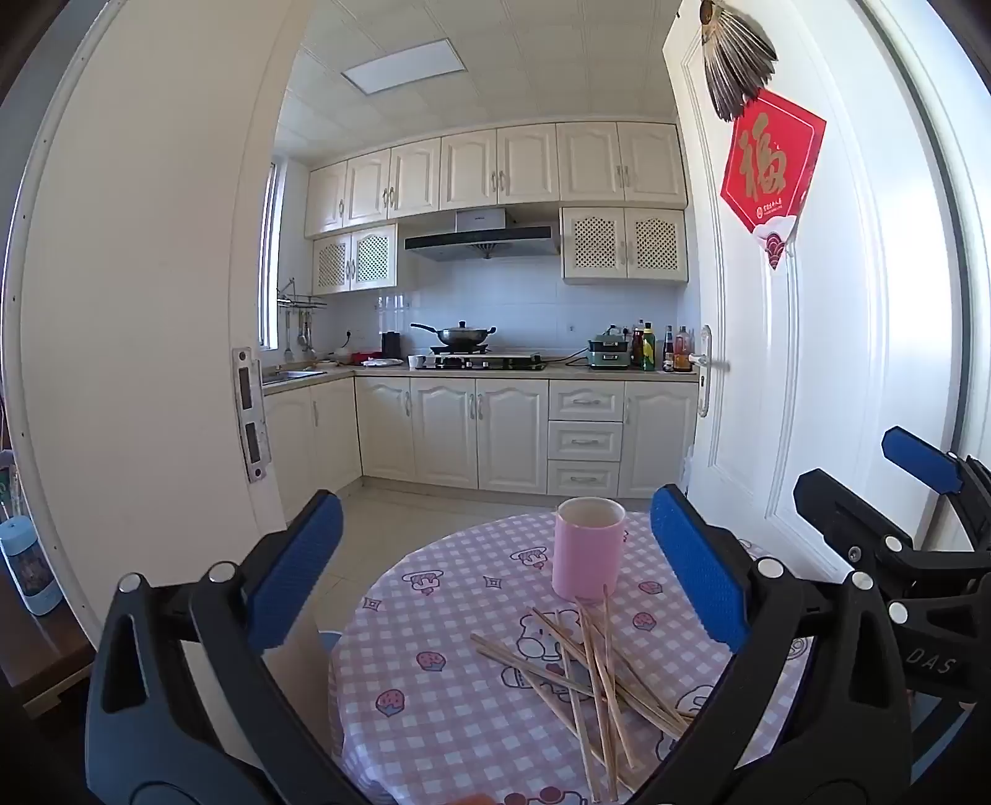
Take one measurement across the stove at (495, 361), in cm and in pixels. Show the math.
Physical span ≈ 70.0 cm
Edge pixels: (428, 361), (542, 362)
Span in pixels = √((542 − 428)² + (362 − 361)²) = 114 px
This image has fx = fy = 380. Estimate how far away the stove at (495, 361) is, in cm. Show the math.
Depth = focal length × physical span / span in pixels = 380 × 70.0 / 114 = 233.3 cm
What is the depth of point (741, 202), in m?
0.665
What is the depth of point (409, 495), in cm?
226.8
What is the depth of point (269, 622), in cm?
6.2
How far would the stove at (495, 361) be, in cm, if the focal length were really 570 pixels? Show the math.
Depth = focal length × physical span / span in pixels = 570 × 70.0 / 114 = 350.0 cm
